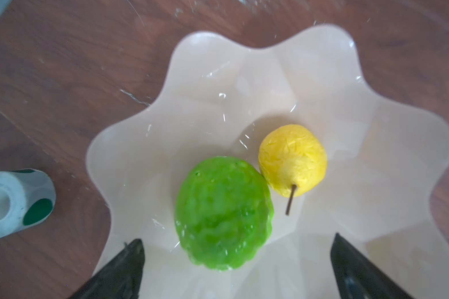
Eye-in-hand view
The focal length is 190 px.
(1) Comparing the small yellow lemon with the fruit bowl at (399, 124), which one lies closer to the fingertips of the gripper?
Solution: The small yellow lemon.
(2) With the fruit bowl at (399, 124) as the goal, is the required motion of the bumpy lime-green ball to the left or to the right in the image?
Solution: Right.
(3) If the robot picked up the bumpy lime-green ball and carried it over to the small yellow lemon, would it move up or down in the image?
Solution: Up.
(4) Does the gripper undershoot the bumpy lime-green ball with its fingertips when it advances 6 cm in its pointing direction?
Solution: No.
